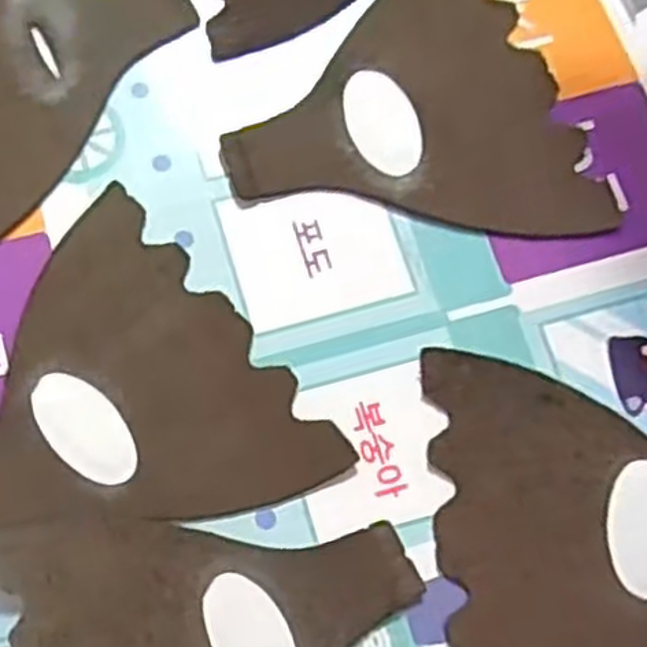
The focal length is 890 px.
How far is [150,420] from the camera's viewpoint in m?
0.335

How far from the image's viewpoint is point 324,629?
0.319 meters

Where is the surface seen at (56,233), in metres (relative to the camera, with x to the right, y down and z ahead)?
(-0.109, -0.037, 0.359)

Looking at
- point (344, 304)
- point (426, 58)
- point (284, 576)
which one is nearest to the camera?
point (284, 576)

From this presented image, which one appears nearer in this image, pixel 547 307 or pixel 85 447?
pixel 85 447

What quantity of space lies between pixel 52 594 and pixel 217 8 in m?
0.260

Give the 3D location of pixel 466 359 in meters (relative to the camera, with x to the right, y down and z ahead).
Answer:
(0.056, 0.015, 0.362)

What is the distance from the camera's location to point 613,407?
362mm

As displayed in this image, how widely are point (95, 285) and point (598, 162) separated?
21.5cm

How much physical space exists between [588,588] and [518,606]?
0.027 metres

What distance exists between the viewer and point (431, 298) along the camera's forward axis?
369 mm

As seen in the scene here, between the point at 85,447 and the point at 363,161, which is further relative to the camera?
the point at 363,161

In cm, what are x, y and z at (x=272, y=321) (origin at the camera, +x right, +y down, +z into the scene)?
(-2.1, 0.0, 35.8)

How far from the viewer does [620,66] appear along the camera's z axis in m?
0.421

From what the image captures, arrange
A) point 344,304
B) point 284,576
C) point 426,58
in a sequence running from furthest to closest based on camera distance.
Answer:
point 426,58 > point 344,304 > point 284,576

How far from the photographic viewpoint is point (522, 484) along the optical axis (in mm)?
349

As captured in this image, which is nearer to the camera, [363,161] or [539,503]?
[539,503]

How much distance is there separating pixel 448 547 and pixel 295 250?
0.435 ft

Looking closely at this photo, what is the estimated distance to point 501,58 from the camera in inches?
16.10

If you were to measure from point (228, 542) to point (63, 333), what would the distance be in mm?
104

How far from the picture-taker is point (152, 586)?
12.37 inches

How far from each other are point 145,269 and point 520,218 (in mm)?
155

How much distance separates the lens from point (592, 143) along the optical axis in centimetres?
39.8
